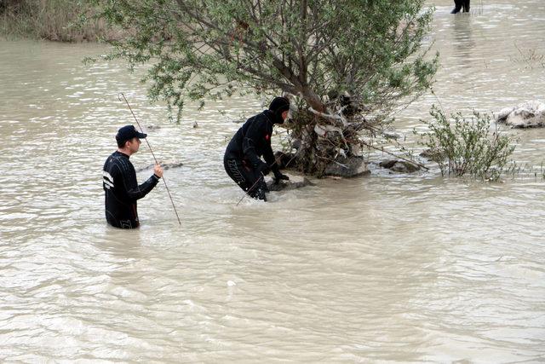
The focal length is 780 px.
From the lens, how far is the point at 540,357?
5.23 meters

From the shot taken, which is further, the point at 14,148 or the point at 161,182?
the point at 14,148

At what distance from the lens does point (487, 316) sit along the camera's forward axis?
238 inches

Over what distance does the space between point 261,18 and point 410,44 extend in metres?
2.60

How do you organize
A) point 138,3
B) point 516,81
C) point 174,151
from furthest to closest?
point 516,81, point 174,151, point 138,3

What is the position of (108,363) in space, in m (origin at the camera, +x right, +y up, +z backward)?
(-1.16, -1.28, -5.50)

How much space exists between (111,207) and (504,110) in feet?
25.0

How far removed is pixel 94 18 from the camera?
10586mm

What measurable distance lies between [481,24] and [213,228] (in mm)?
21116

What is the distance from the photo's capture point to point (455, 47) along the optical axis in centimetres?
2272

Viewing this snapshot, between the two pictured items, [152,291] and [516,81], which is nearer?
[152,291]

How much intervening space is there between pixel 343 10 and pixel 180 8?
2129 mm

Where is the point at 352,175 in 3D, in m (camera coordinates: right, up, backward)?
(1.15, 0.10, -11.12)

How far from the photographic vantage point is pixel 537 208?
8.95 m

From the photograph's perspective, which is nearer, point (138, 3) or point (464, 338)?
point (464, 338)

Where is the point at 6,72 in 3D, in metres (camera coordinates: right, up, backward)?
(-7.44, 3.07, -21.83)

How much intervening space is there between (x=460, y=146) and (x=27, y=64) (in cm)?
1631

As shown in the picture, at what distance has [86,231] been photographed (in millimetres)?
8867

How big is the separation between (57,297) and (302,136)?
17.3 feet

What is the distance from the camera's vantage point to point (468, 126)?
12852 mm

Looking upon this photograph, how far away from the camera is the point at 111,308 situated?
655cm

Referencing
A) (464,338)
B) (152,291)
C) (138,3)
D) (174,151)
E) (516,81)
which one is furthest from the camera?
(516,81)

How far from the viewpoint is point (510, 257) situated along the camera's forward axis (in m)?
7.40
